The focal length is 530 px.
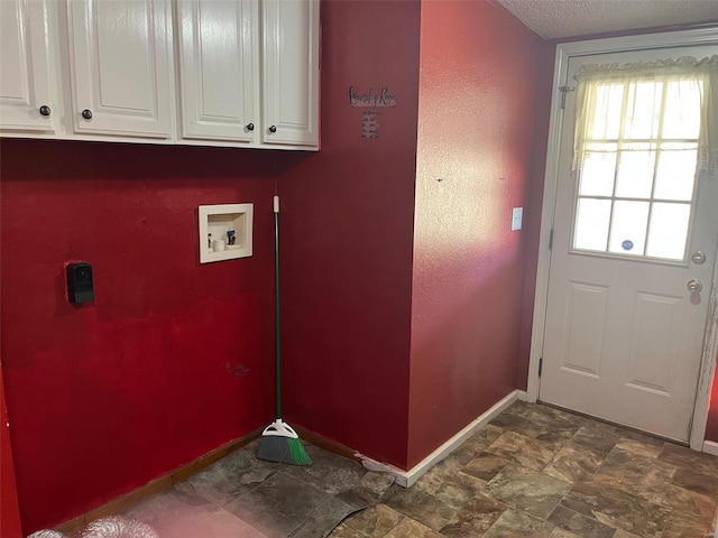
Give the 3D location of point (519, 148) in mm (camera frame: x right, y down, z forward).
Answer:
(891, -668, 2957)

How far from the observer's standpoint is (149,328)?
2209mm

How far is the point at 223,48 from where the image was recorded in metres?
1.95

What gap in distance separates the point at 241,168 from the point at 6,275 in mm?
1047

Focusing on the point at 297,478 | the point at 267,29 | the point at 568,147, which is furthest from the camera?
the point at 568,147

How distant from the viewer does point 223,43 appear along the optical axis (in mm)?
1949

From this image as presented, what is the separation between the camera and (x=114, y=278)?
2.06m

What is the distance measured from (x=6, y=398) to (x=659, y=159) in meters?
3.06

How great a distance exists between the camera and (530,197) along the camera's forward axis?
10.3 ft

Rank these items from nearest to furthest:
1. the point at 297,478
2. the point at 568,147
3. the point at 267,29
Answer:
1. the point at 267,29
2. the point at 297,478
3. the point at 568,147

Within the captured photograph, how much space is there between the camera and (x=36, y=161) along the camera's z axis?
5.86ft

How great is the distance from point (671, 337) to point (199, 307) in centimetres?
242

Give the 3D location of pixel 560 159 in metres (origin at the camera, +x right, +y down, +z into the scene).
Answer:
(1.15, -0.62, 3.04)

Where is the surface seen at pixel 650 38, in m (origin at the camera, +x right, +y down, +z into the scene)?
(1.46, -1.16, 2.68)

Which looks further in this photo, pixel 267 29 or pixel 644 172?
pixel 644 172

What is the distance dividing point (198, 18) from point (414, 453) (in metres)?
2.00

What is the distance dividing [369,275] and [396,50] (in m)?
0.94

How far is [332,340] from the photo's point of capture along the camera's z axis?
2.59 meters

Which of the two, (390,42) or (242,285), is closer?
(390,42)

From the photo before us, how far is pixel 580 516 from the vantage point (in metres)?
2.26

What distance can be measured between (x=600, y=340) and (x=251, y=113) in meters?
2.28

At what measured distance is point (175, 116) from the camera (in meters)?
1.86
